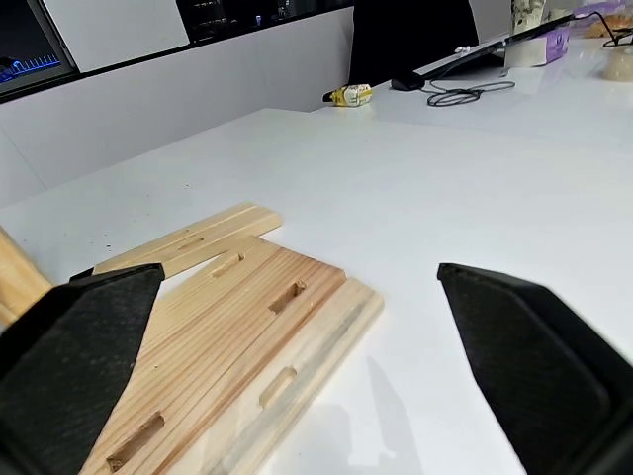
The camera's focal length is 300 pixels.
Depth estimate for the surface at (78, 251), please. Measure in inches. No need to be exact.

Approximately 17 in.

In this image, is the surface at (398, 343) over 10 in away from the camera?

No.

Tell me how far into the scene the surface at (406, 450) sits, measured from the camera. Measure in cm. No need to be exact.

Approximately 17 cm.

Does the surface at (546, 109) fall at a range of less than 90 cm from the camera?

Yes.

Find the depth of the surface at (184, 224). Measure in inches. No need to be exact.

Approximately 17 in.

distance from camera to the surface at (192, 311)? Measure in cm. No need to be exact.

Approximately 26 cm.

